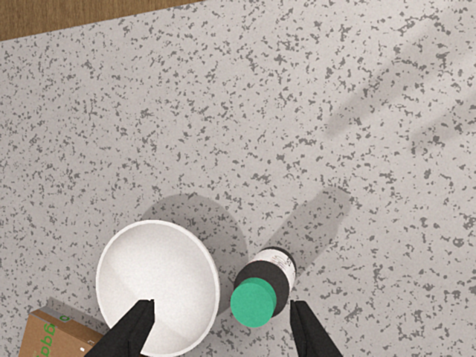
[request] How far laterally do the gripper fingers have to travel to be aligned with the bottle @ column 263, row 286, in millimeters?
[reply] 25 to the right
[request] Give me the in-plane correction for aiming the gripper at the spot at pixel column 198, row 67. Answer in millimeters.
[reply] 34 to the left, 160 up
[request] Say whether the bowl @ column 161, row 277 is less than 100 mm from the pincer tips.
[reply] nope
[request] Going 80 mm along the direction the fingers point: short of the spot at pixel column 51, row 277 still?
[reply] yep
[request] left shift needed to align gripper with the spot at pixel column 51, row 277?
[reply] yep
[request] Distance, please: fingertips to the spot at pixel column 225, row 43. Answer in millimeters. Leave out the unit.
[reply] 260
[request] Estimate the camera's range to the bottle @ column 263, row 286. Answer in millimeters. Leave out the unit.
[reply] 225
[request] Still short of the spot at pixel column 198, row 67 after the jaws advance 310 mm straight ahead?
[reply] nope
